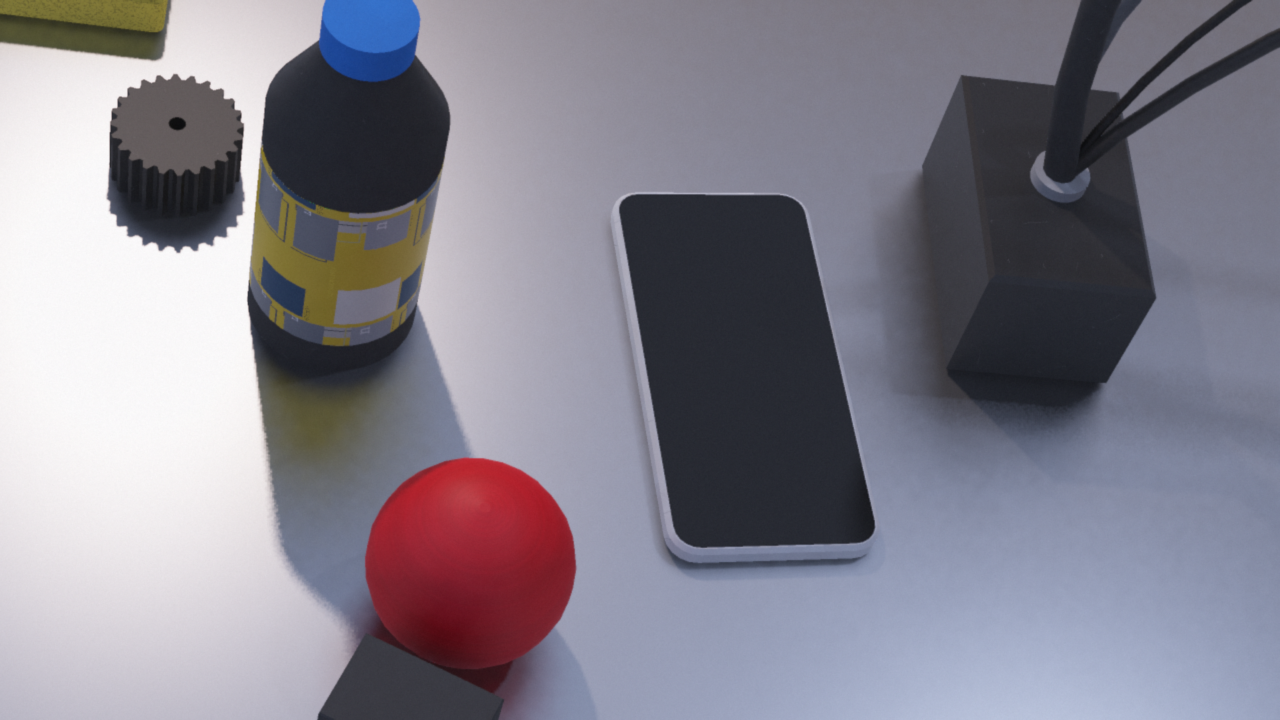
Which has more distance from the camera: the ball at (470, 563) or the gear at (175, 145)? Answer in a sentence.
Of the gear at (175, 145) and the ball at (470, 563), the one farther from the camera is the gear.

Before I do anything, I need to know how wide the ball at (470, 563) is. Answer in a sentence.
The ball at (470, 563) is roughly 6.5 centimetres across.

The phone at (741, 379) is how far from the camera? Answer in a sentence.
The z-distance from the camera to the phone at (741, 379) is 87.2 centimetres.

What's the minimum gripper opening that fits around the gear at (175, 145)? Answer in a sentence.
The physical width of the gear at (175, 145) comes out to 4.7 centimetres.

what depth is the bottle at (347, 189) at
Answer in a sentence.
The photo places the bottle at (347, 189) at a depth of 77.3 centimetres.

